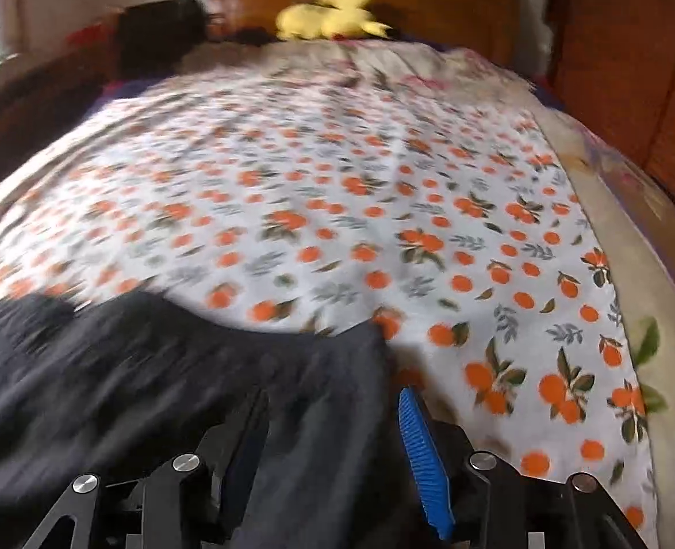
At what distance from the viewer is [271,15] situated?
134.1 centimetres

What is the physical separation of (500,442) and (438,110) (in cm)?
69.2

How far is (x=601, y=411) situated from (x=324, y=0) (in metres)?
1.694

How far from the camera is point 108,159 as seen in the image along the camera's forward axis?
51.6 cm

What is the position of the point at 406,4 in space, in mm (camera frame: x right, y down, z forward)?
(310, -1239, 1249)

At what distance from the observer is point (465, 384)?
0.225 metres

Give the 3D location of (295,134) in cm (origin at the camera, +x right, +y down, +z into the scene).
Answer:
(-6.8, -23.4, 55.7)

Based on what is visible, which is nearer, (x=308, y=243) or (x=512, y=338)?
(x=512, y=338)

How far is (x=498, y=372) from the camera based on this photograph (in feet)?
0.767

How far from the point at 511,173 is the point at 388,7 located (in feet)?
4.384

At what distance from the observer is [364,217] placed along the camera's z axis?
0.373 metres

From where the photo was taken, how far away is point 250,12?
1.339 meters

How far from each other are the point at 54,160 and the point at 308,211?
564 millimetres

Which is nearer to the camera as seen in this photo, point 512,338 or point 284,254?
point 512,338

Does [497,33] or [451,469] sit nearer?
[451,469]

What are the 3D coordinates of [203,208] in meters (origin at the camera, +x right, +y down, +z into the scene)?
(-0.157, -0.080, 0.392)

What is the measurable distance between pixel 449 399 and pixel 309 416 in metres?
0.094

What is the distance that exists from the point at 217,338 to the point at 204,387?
0.042 metres

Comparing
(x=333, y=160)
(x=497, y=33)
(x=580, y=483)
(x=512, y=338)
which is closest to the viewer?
(x=580, y=483)

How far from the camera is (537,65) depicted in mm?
1351

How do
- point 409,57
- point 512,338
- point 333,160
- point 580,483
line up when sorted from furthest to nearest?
point 409,57 → point 333,160 → point 512,338 → point 580,483

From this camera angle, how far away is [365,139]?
1.774 ft

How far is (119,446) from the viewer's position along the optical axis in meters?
0.158
